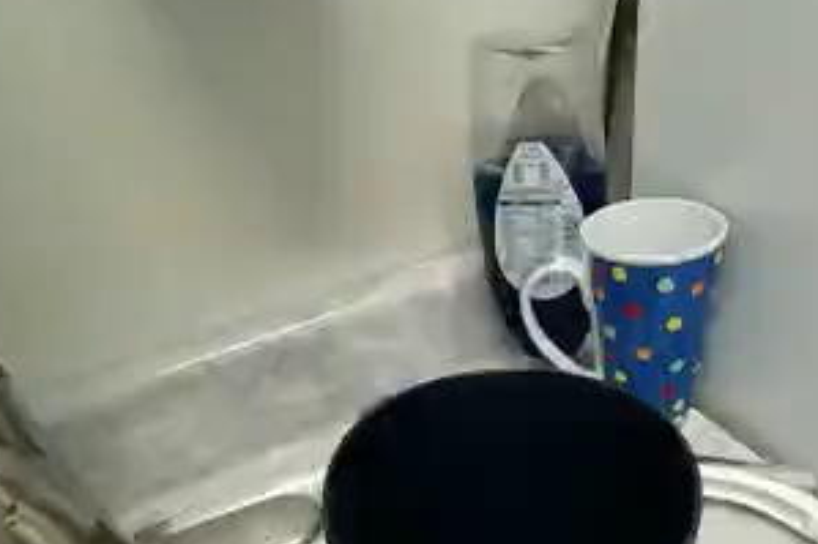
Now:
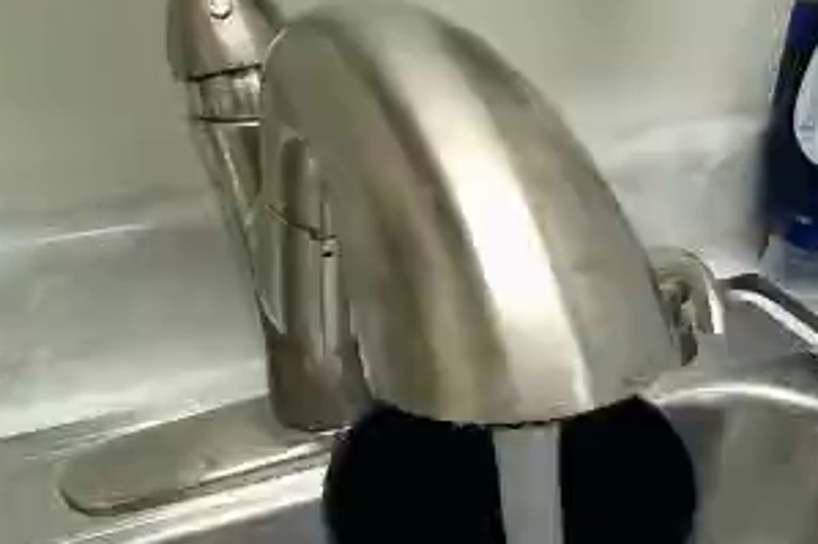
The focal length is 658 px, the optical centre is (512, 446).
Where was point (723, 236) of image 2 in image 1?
[478, 349]
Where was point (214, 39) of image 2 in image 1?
out of view
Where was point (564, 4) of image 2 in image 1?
[270, 201]
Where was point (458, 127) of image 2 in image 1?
out of view
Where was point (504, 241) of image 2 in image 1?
out of view
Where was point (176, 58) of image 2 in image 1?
out of view
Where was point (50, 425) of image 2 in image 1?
out of view
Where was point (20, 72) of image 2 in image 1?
out of view
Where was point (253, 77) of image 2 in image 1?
out of view
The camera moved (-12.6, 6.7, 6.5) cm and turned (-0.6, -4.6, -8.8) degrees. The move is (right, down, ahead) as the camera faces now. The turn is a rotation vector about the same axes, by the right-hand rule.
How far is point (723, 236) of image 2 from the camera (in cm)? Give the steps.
Same point in image 1: (478, 349)
Lens distortion: small
Corrected for the turn = (478, 349) rotated by (0.6, 4.6, 8.8) degrees = (546, 342)
Shift in x = 546 - 723 = -177 px
Pixels from centre = 546 - 512 = 34 px
Depth = (focal length · move right - pixels from centre · move ahead) / shift = (658 · (-12.6) - 34 · 6.5) / (-177) = (-8290.8 - 221) / (-177) = -8511.8 / (-177) = 48.1 cm
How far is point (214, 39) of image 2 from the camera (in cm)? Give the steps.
Same point in image 1: out of view, so can't triangulate
Depth by eye ≈ 22.9 cm
